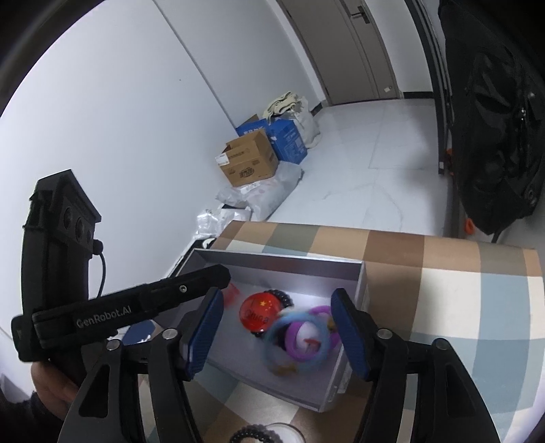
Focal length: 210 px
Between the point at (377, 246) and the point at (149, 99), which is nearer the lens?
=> The point at (377, 246).
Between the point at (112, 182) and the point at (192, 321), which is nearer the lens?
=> The point at (192, 321).
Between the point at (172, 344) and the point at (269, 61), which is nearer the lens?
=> The point at (172, 344).
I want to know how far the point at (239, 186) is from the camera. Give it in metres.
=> 1.122 m.
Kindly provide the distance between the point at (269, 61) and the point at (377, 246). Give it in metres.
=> 1.869 m.
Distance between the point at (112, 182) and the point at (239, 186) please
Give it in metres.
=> 0.676 m.
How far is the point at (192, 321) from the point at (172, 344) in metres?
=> 0.016 m.
